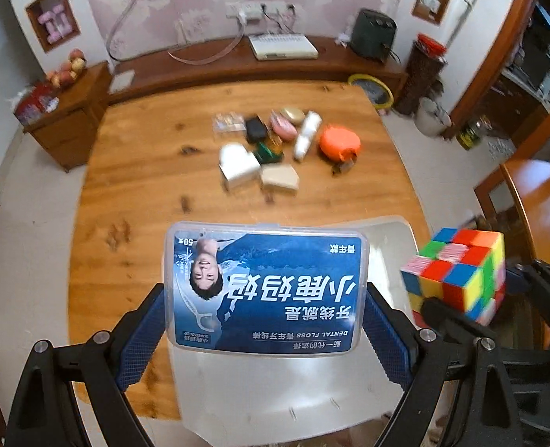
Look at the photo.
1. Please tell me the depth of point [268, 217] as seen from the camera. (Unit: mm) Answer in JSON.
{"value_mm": 368}
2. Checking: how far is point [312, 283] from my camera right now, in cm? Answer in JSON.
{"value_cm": 9.4}
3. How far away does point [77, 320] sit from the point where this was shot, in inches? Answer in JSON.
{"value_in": 10.7}
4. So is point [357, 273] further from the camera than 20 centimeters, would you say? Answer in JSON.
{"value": false}
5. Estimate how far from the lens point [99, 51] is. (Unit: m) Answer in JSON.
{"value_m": 0.816}
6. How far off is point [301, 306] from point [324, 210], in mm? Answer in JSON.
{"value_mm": 299}
